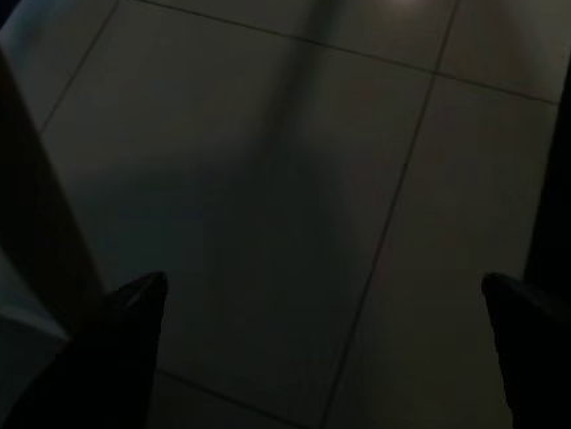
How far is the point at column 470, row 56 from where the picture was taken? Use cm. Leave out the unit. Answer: 87.7
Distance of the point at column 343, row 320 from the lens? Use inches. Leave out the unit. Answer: 28.7
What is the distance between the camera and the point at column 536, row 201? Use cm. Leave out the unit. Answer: 78.3
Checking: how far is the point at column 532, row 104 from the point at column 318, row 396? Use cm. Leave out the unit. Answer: 56.3
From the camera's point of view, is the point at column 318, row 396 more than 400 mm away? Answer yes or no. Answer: yes
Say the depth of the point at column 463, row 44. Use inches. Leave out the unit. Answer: 34.8
